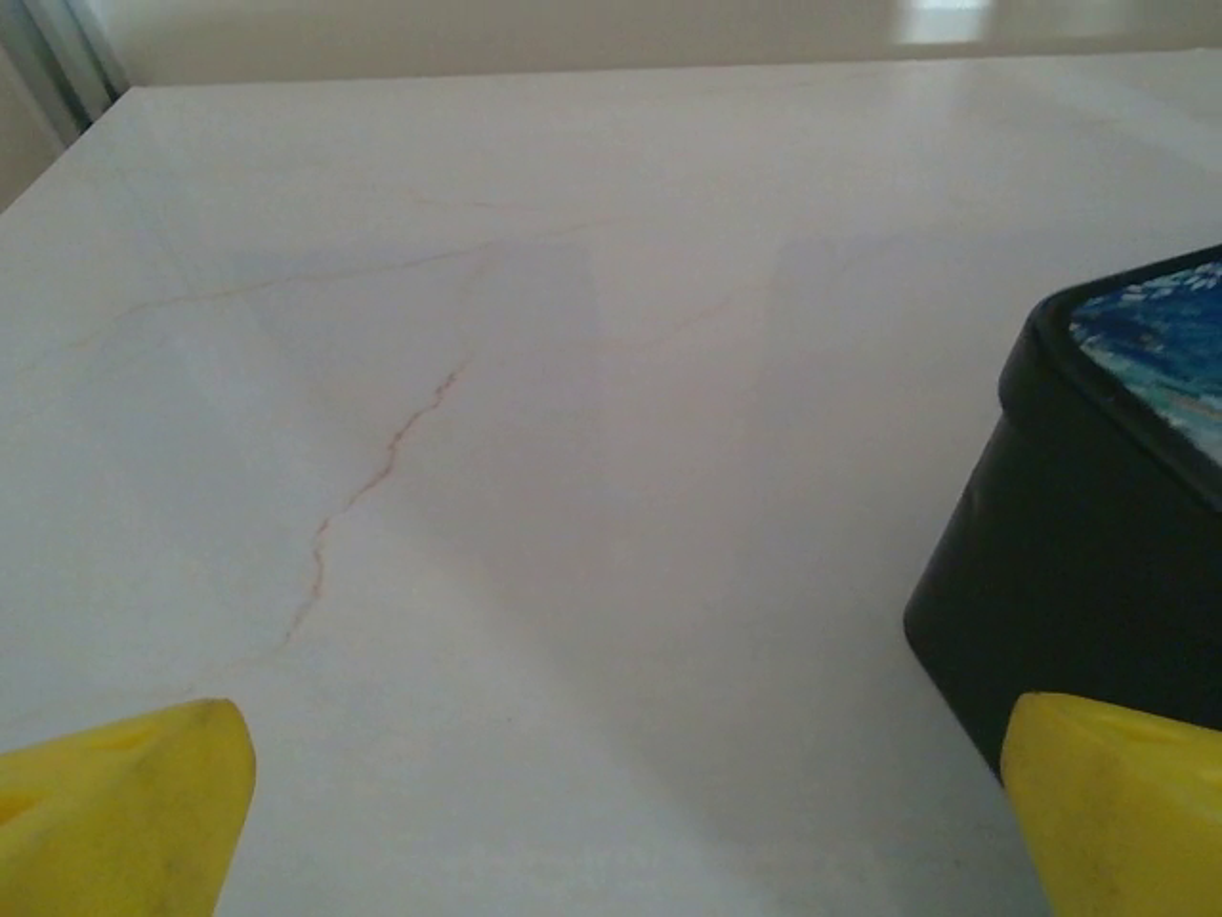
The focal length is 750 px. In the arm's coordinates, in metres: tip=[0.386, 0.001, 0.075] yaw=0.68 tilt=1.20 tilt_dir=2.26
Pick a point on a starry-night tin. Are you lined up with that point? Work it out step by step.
Starry-night tin: pixel (1089, 516)
Spot straight below the gripper: (631, 879)
Offset right in the picture ≈ 0.066 m
Offset up in the picture ≈ 0.028 m
Picture right, in the arm's axes = (cos(yaw), sin(yaw)) = (cos(0.68), sin(0.68)) = (0.778, 0.629)
Picture up, in the arm's axes = (-sin(yaw), cos(yaw)) = (-0.629, 0.778)
Move = offset right × picture right + offset up × picture up = 0.066 × (0.778, 0.629) + 0.028 × (-0.629, 0.778) = (0.034, 0.063) m
New position = tip + move = (0.386, 0.001) + (0.034, 0.063) = (0.420, 0.064) m
Length of the move = √(0.034² + 0.063²) = 0.072 m
Lined up (within 0.02 m)? 0.072 ≥ 0.02, so no
